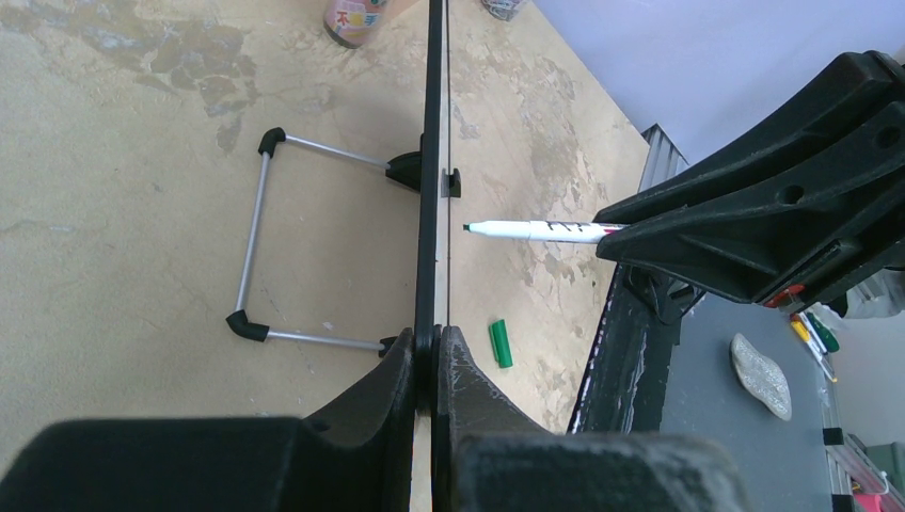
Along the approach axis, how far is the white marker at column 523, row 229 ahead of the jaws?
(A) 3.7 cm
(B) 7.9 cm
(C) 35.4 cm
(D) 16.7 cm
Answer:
(B)
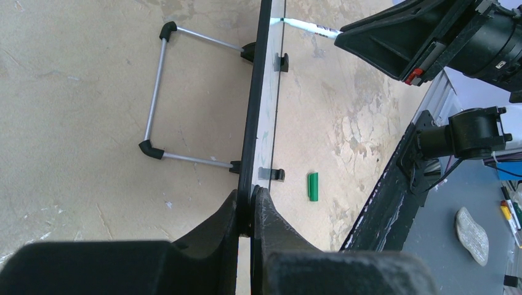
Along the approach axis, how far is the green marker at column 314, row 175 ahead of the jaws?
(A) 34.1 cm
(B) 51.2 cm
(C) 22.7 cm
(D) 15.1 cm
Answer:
(D)
